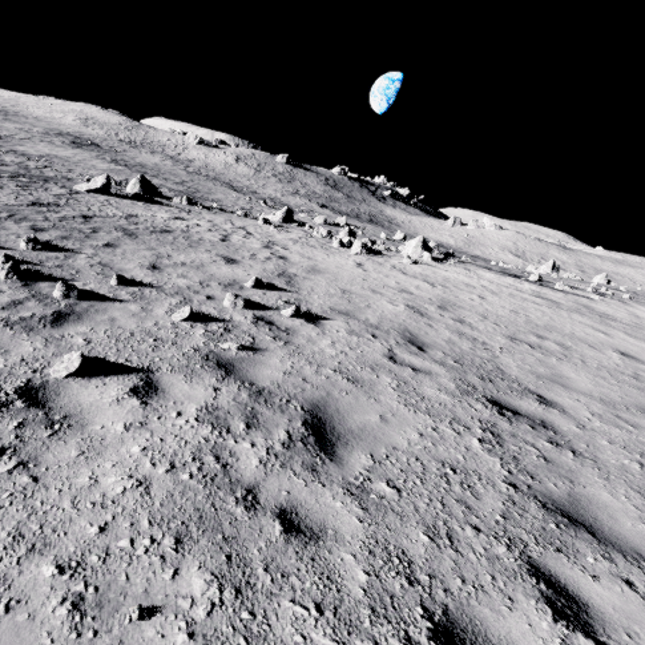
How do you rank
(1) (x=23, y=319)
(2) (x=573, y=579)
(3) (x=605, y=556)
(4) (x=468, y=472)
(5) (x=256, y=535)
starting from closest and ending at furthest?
(5) (x=256, y=535)
(2) (x=573, y=579)
(3) (x=605, y=556)
(4) (x=468, y=472)
(1) (x=23, y=319)

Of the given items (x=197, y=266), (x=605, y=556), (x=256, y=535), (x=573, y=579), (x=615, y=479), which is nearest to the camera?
(x=256, y=535)

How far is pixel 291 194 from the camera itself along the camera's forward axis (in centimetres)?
7627

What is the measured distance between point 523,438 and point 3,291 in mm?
7674

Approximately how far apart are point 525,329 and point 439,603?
9.25 m

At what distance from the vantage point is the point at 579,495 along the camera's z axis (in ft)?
14.7

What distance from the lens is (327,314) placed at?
8825mm

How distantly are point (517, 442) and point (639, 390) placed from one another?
14.5ft

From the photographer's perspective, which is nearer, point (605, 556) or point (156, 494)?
point (156, 494)

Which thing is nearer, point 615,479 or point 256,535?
point 256,535

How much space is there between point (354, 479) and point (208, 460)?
1324 millimetres

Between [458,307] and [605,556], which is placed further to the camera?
[458,307]

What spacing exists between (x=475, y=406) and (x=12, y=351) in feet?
19.2

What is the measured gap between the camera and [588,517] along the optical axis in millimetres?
4138

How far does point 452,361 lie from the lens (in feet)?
25.0

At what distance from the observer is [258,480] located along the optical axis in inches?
139

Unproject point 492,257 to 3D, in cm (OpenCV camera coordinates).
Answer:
(2755, -1053, 7097)

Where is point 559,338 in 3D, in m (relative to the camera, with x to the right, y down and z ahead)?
(5.70, 0.40, 10.57)

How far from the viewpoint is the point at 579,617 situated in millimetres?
3009

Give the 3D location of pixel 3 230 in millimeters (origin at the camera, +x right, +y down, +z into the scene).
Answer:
(-7829, -2241, 10121)

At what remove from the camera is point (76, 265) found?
28.0 feet

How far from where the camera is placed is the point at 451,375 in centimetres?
692

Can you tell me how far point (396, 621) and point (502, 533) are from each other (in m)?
1.47
